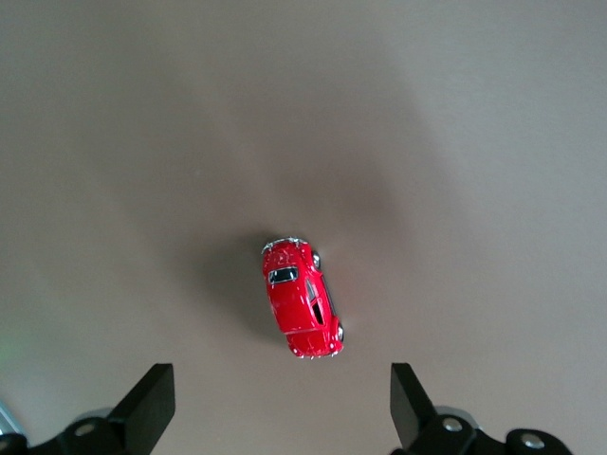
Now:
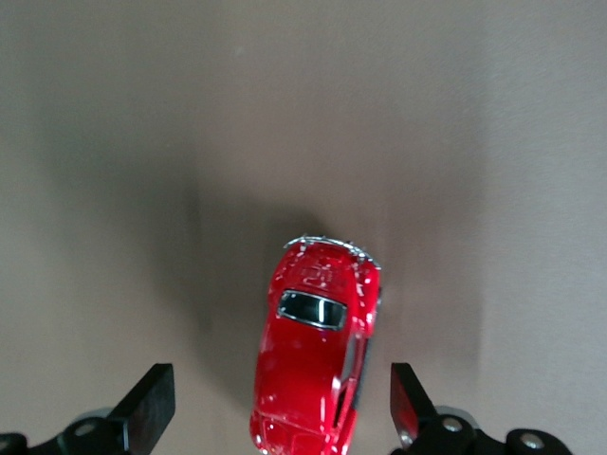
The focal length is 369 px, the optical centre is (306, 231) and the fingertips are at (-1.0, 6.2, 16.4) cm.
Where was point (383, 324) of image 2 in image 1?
[326, 266]
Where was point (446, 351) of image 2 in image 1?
[363, 265]
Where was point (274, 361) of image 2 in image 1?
[279, 305]
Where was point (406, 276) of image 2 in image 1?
[325, 240]
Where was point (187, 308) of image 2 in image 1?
[231, 305]
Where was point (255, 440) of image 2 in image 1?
[295, 353]
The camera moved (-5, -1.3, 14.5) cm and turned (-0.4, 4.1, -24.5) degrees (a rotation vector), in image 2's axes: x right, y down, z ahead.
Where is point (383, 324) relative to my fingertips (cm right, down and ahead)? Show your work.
In image 1: (326, 266)
Lens distortion: small
Corrected for the turn = (326, 266) rotated by (0.4, -4.1, 24.5) degrees = (285, 263)
Disparity in x = 285 − 383 = -98 px
Pixels from centre = 285 − 306 = -21 px
Depth = (focal length × move right − pixels from centre × move ahead) ÷ disparity = (369 × (-5) − (-21) × 14.5) ÷ (-98) = (-1845 − (-304.5)) ÷ (-98) = -1540.5 ÷ (-98) = 15.7 cm
Right of the camera = (x − centre x) × depth ÷ focal length = (383 − 306) × 15.7 ÷ 369 = 3.3 cm
Down from the camera = (y − centre y) × depth ÷ focal length = (324 − 231) × 15.7 ÷ 369 = 4.0 cm
From the fingertips = (right, down, depth) − fingertips = (3.3, 4.0, 15.7) − (-1.0, 6.2, 16.4) = (4.3, -2.2, -0.7) cm
Is that point where the fingertips would close? no
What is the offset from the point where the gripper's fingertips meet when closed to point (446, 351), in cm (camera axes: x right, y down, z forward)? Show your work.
In image 1: (363, 265)
Lens distortion: small
Corrected for the turn = (363, 265) rotated by (0.4, -4.1, 24.5) degrees = (318, 277)
Disparity in x = 318 − 446 = -128 px
Pixels from centre = 318 − 306 = 12 px
Depth = (focal length × move right − pixels from centre × move ahead) ÷ disparity = (369 × (-5) − 12 × 14.5) ÷ (-128) = (-1845 − 174) ÷ (-128) = -2019 ÷ (-128) = 15.8 cm
Right of the camera = (x − centre x) × depth ÷ focal length = (446 − 306) × 15.8 ÷ 369 = 6.0 cm
Down from the camera = (y − centre y) × depth ÷ focal length = (351 − 231) × 15.8 ÷ 369 = 5.1 cm
From the fingertips = (right, down, depth) − fingertips = (6.0, 5.1, 15.8) − (-1.0, 6.2, 16.4) = (7.0, -1.1, -0.6) cm
Is that point where the fingertips would close? no
